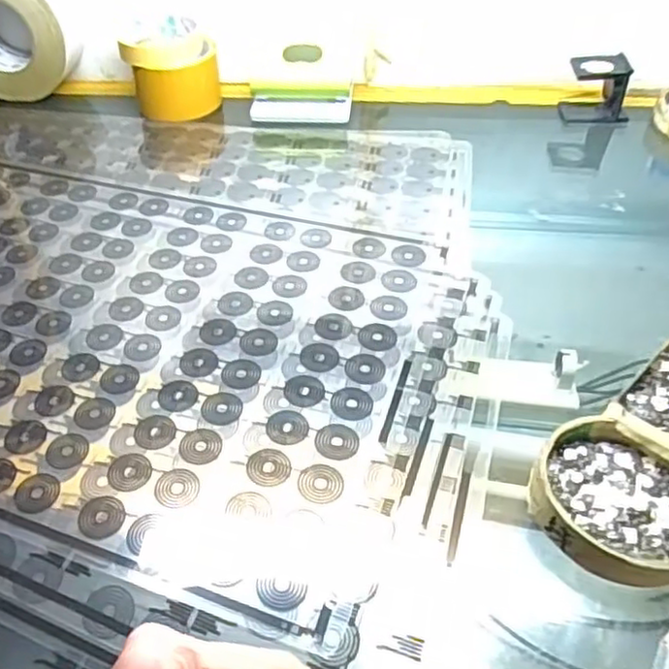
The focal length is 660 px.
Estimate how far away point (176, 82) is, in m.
0.65
